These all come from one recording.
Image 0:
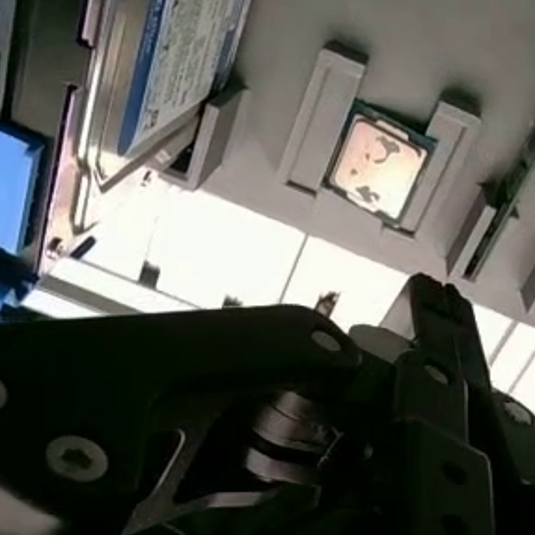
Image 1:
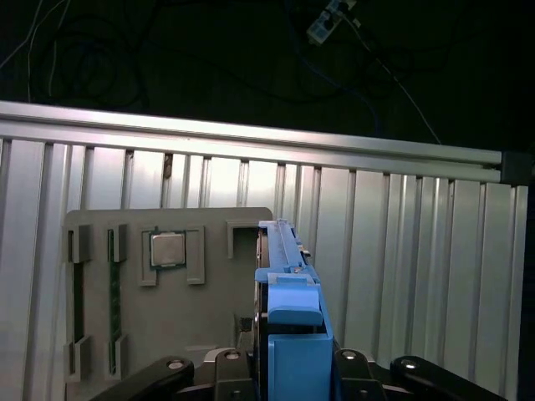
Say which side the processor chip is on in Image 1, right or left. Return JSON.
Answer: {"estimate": "left"}
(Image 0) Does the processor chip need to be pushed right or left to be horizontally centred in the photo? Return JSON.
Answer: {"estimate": "left"}
